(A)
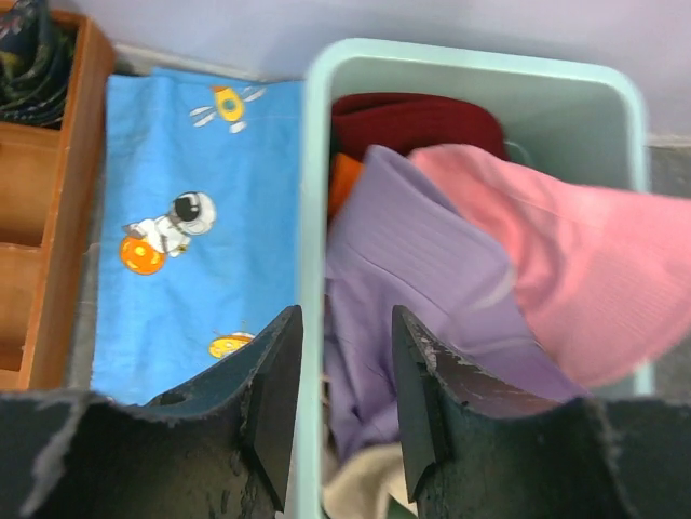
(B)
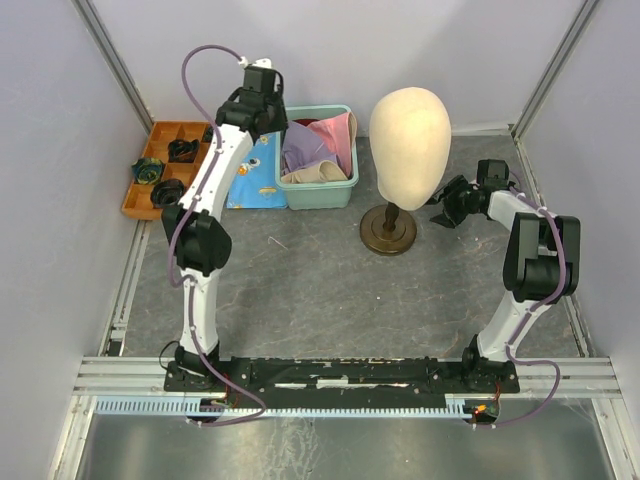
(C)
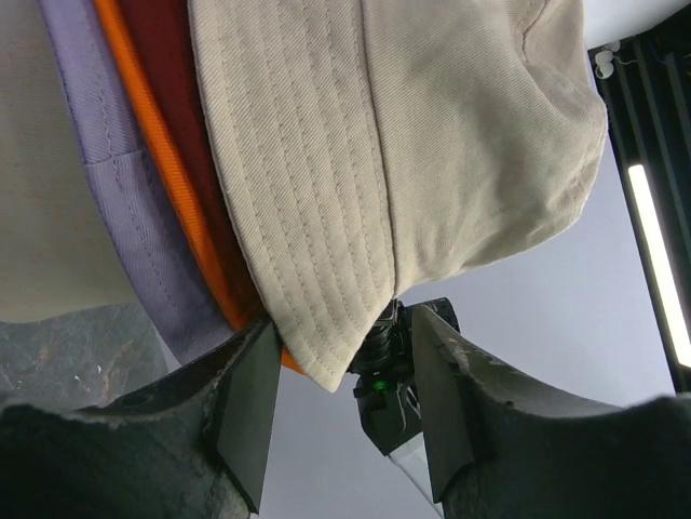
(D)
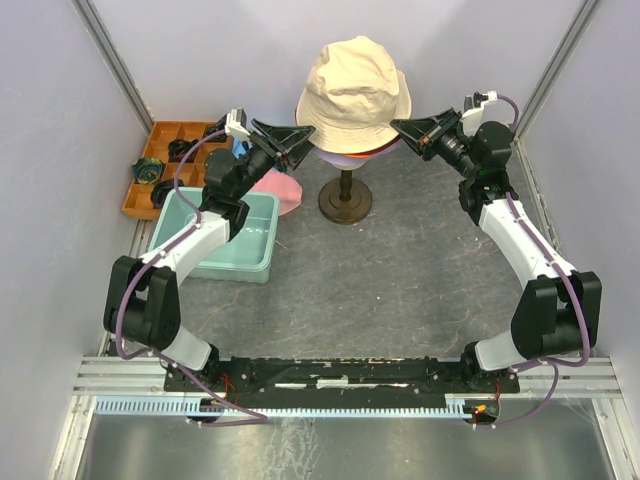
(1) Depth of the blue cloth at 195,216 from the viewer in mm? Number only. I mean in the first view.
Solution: 347
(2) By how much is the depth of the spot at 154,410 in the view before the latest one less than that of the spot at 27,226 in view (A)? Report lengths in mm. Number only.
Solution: 261
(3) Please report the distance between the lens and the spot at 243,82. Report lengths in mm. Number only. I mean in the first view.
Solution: 357
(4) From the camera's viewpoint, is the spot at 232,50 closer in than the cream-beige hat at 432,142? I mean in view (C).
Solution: yes
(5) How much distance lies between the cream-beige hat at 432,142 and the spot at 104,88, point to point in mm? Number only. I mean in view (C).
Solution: 100
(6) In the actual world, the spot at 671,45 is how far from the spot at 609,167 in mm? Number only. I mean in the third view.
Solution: 1573
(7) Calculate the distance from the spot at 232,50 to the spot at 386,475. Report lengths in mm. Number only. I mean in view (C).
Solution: 851
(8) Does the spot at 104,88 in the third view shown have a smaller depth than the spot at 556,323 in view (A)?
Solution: yes
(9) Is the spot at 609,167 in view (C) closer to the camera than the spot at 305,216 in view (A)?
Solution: no
